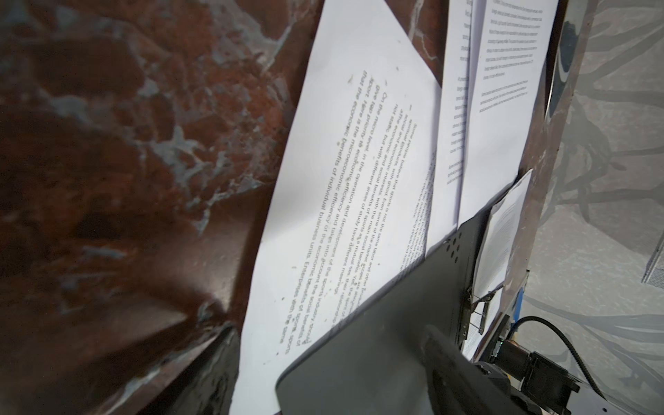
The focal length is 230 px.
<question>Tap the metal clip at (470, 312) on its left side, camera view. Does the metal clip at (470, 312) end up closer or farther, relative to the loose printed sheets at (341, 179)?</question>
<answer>farther</answer>
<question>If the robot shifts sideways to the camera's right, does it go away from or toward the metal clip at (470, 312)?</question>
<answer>toward</answer>
